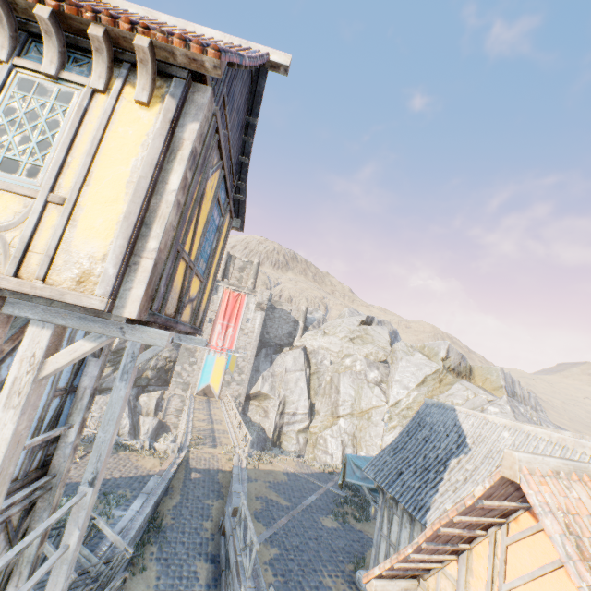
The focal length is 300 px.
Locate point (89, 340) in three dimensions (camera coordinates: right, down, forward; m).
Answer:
(-2.34, 0.51, 3.35)

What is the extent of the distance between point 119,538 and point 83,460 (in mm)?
8753

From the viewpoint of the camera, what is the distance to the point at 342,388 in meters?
35.0

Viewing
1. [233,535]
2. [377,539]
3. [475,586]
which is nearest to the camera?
[475,586]

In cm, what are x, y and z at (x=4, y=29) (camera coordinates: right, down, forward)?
(-315, -288, 319)

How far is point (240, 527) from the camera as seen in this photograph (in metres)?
11.5

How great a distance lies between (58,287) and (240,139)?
516 centimetres

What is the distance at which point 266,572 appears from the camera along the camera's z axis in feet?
31.8

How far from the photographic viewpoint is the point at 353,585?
9.95 m

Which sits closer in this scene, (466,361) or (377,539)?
(377,539)

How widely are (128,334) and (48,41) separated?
3.33 metres

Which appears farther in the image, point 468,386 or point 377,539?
point 468,386

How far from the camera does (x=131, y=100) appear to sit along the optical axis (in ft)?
11.3

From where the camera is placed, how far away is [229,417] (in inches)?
1115

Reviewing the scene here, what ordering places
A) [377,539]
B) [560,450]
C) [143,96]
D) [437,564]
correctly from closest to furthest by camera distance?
[143,96] → [437,564] → [560,450] → [377,539]

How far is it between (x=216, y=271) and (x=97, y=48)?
421cm

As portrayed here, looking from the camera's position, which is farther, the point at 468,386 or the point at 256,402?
the point at 256,402

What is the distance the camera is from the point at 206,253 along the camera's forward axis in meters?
5.57

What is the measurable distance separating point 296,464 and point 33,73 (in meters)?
22.1

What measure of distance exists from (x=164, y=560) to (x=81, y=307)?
12785mm

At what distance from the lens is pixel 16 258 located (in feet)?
9.66

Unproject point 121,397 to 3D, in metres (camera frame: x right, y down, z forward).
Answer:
(-3.36, 1.97, 5.70)

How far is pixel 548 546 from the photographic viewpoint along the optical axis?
3834mm
